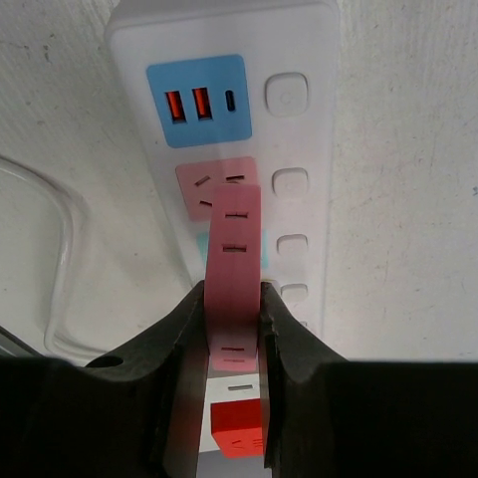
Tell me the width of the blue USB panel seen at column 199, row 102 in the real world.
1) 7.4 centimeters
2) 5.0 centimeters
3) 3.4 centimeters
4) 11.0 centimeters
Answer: 3) 3.4 centimeters
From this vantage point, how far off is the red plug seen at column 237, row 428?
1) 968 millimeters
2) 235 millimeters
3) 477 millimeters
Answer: 2) 235 millimeters
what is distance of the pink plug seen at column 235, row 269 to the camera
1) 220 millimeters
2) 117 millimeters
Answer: 2) 117 millimeters
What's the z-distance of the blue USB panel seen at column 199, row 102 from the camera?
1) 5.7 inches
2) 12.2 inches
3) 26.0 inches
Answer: 1) 5.7 inches
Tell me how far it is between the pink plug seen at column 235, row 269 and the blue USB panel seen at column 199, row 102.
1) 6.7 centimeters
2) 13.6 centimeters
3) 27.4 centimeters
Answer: 1) 6.7 centimeters
